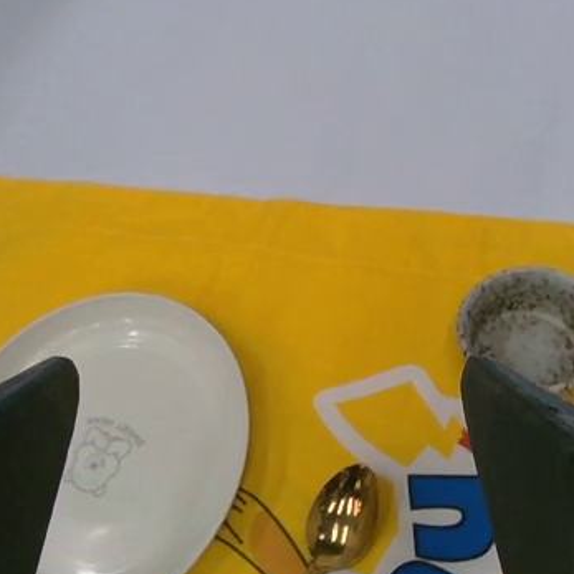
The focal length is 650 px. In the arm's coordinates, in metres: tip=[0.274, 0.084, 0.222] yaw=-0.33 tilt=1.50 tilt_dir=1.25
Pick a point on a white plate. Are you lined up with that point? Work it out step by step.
White plate: at (157, 450)
Spot straight below the gripper: (382, 571)
Offset right in the image ~ -0.123 m
Offset up in the image ~ 0.073 m
Image right, in the arm's axes = (cos(yaw), sin(yaw)) = (cos(-0.33), sin(-0.33)) = (0.946, -0.324)
Image up, in the arm's axes = (-sin(yaw), cos(yaw)) = (0.324, 0.946)
Move = offset right * image right + offset up * image up = -0.123 * (0.946, -0.324) + 0.073 * (0.324, 0.946) = (-0.093, 0.109) m
New position = tip + move = (0.274, 0.084) + (-0.093, 0.109) = (0.181, 0.193) m
Length of the move = sqrt((-0.093)**2 + 0.109**2) = 0.143 m
Lined up (within 0.02 m)? 0.143 >= 0.02, so no
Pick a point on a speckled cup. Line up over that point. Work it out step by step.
Speckled cup: at (536, 321)
Spot straight below the gripper: (382, 571)
Offset right in the image ~ 0.098 m
Offset up in the image ~ 0.122 m
Image right, in the arm's axes = (cos(yaw), sin(yaw)) = (cos(-0.33), sin(-0.33)) = (0.946, -0.324)
Image up, in the arm's axes = (-sin(yaw), cos(yaw)) = (0.324, 0.946)
Move = offset right * image right + offset up * image up = 0.098 * (0.946, -0.324) + 0.122 * (0.324, 0.946) = (0.132, 0.084) m
New position = tip + move = (0.274, 0.084) + (0.132, 0.084) = (0.406, 0.168) m
Length of the move = sqrt(0.132**2 + 0.084**2) = 0.156 m
Lined up before moving (within 0.02 m)? 0.156 >= 0.02, so no
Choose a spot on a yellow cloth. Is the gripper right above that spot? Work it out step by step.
Yellow cloth: at (334, 301)
Spot straight below the gripper: (382, 571)
Offset right in the image ~ -0.015 m
Offset up in the image ~ 0.158 m
Image right, in the arm's axes = (cos(yaw), sin(yaw)) = (cos(-0.33), sin(-0.33)) = (0.946, -0.324)
Image up, in the arm's axes = (-sin(yaw), cos(yaw)) = (0.324, 0.946)
Move = offset right * image right + offset up * image up = -0.015 * (0.946, -0.324) + 0.158 * (0.324, 0.946) = (0.037, 0.154) m
New position = tip + move = (0.274, 0.084) + (0.037, 0.154) = (0.311, 0.238) m
Length of the move = sqrt(0.037**2 + 0.154**2) = 0.158 m
Lined up (within 0.02 m)? 0.158 >= 0.02, so no
